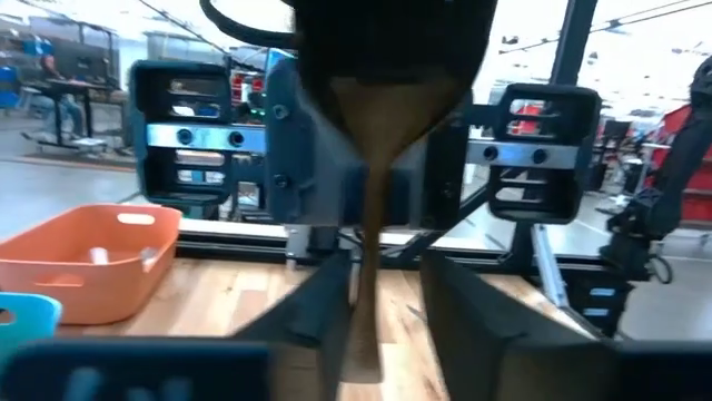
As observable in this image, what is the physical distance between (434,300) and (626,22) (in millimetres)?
5816

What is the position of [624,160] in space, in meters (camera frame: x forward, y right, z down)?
(4.894, 3.654, -0.585)

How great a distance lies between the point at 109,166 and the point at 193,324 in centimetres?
495.6

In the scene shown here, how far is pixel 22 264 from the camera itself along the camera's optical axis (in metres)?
0.345

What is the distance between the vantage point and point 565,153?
146 millimetres

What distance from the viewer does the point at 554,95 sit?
146 mm

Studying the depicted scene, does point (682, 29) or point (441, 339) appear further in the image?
point (682, 29)

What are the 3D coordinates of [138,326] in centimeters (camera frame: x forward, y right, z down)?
(39.6, -24.4, 13.7)

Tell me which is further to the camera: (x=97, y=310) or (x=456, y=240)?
(x=456, y=240)

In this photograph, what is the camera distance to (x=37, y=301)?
29.2 cm

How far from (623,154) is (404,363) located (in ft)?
19.016

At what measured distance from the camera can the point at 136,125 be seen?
0.141 metres

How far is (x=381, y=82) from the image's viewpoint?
0.097 m

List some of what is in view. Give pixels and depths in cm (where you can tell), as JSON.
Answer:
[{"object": "orange-red bin", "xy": [90, 262]}, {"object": "spoon", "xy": [378, 146], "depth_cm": 10.2}]

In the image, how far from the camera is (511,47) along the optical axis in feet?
14.995

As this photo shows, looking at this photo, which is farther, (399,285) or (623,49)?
(623,49)

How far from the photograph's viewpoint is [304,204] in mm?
131

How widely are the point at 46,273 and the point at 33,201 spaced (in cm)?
362.1
